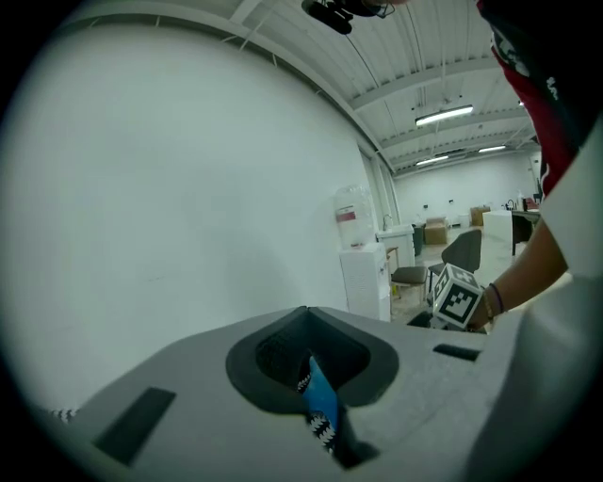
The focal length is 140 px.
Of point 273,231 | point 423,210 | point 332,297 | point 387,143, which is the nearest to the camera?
point 273,231

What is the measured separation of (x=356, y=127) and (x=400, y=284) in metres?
2.70

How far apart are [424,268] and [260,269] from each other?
157.4 centimetres

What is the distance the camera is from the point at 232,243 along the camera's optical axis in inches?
20.18

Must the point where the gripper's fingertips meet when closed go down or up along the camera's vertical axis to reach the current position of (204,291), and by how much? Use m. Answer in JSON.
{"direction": "down", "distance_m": 0.131}

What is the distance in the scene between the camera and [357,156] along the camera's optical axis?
5.980ft

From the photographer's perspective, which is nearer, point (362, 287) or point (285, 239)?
point (285, 239)

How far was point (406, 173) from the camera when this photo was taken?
4.50 metres

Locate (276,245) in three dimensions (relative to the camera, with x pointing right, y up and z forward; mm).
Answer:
(-129, -35, 664)

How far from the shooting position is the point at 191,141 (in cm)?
40.6

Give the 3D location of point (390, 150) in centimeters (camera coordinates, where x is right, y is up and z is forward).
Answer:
(245.2, 248.7, 327.9)

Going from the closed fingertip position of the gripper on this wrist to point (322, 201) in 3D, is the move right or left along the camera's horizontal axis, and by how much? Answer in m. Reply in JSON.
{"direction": "right", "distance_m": 0.126}

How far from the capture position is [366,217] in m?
0.97

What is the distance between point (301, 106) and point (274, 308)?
151.5 centimetres

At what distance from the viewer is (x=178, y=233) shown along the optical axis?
1.232 ft

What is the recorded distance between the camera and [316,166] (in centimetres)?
99.0

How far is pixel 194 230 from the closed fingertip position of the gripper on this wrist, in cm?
49.5

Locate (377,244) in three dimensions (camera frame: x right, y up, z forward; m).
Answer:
(0.568, -0.050, 1.027)

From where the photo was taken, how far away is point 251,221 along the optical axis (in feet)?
1.90

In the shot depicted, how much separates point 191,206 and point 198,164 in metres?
0.17

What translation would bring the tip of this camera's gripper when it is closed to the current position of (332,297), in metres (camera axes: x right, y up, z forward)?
(0.190, -0.368, 0.831)

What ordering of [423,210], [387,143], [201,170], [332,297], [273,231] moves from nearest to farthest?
[201,170]
[273,231]
[332,297]
[387,143]
[423,210]

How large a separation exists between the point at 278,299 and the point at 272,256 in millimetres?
207

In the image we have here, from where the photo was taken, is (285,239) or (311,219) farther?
(311,219)

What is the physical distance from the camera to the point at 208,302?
1.369 ft

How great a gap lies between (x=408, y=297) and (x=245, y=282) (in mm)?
1831

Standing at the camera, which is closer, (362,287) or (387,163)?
(362,287)
